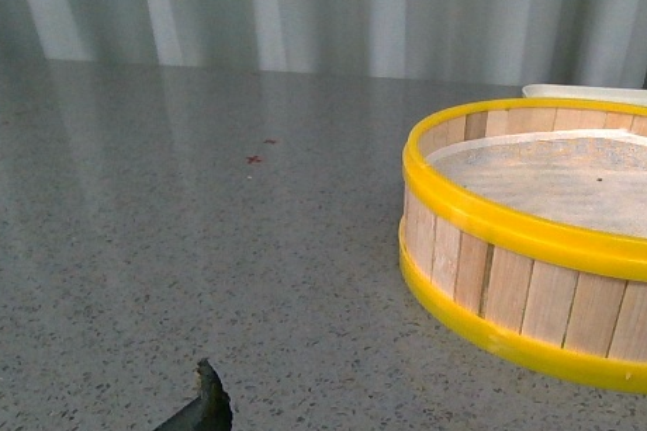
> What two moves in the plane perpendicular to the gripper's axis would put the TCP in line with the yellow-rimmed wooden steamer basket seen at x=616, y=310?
right by 0.070 meters / down by 0.043 meters
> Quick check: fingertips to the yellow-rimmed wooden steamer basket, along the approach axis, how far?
0.102 meters
